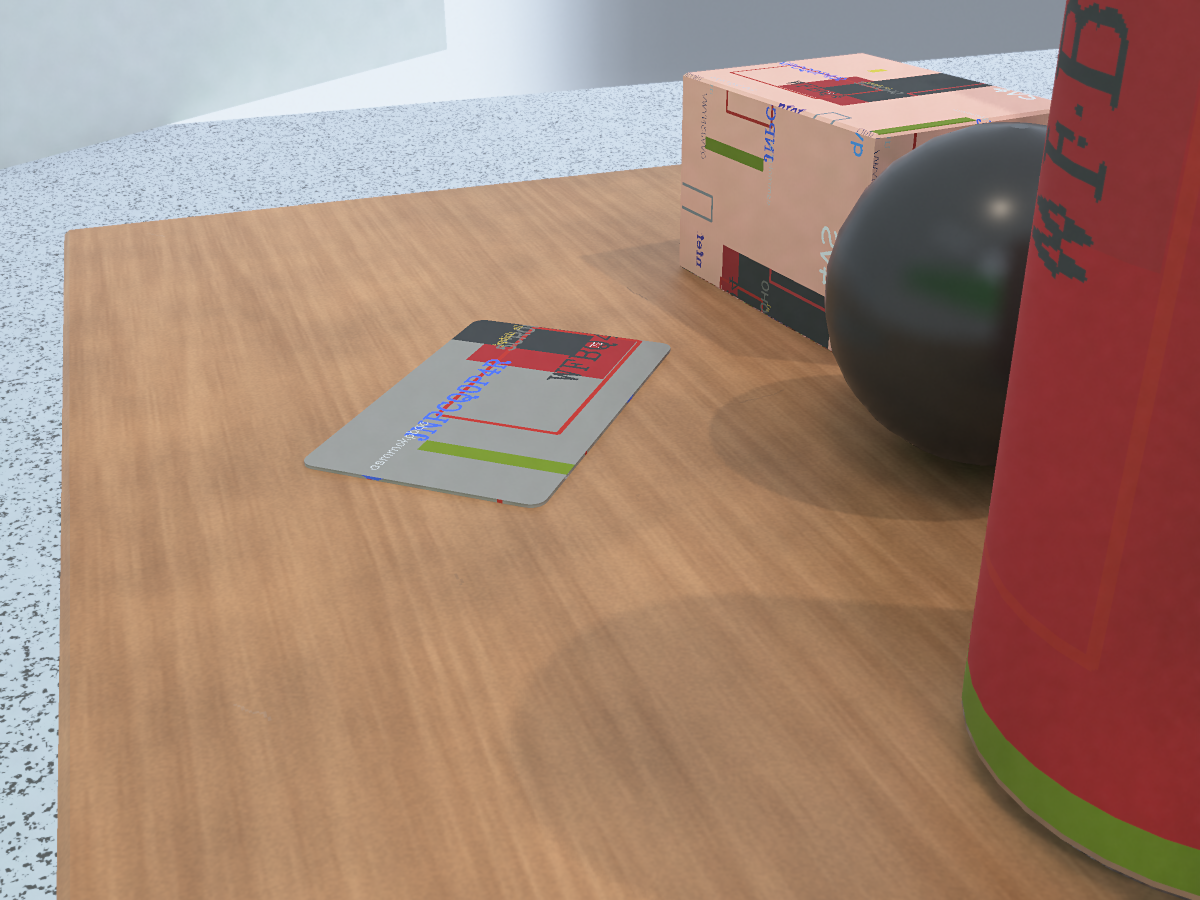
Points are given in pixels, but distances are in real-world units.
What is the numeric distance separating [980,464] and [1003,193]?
0.06 m

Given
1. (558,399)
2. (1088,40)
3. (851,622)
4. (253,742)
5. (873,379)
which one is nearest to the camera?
(1088,40)

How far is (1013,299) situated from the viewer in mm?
218

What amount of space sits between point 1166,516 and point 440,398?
0.596ft

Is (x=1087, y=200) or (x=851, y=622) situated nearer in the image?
(x=1087, y=200)

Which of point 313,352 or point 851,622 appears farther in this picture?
point 313,352

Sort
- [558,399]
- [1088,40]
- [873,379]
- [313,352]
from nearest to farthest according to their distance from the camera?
[1088,40]
[873,379]
[558,399]
[313,352]

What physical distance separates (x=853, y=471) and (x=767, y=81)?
126 millimetres

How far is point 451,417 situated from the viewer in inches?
10.97

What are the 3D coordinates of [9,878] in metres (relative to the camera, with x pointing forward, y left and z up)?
(1.314, 0.614, -0.445)

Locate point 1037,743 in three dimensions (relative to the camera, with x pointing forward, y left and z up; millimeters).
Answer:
(159, -55, -37)

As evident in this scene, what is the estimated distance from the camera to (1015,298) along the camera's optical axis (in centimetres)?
21.7

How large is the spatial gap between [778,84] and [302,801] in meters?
0.23

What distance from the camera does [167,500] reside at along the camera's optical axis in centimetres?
24.8

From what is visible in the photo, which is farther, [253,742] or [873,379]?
[873,379]

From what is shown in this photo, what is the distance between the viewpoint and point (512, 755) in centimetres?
18.1

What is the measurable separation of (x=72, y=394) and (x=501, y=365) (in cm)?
10.0

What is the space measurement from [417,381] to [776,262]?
97 millimetres

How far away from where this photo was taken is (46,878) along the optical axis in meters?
1.31

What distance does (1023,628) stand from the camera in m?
0.16

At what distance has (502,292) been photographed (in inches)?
13.84

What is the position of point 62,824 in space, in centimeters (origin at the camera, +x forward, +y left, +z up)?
(17.1, 7.3, -5.1)

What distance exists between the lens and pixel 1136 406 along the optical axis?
0.440 feet
